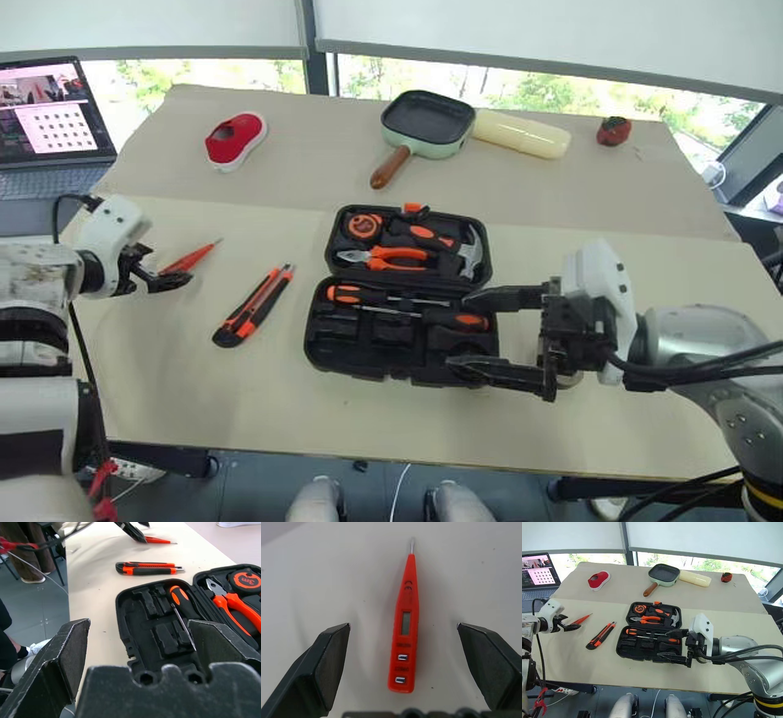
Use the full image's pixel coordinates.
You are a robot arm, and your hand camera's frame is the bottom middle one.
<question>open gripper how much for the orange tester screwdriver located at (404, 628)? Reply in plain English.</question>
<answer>About 16 mm across.</answer>
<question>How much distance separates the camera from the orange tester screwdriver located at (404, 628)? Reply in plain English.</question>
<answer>Estimated at 107 mm.</answer>
